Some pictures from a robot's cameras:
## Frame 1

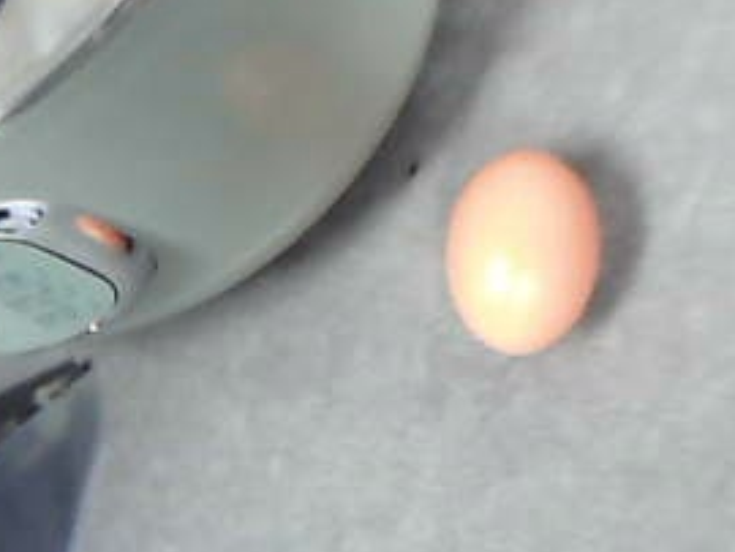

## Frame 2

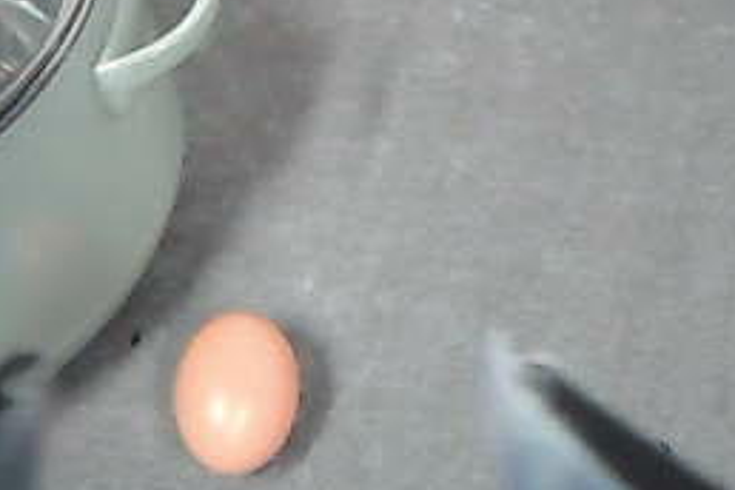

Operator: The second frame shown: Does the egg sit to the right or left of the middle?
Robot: left
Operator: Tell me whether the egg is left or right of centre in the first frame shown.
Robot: right
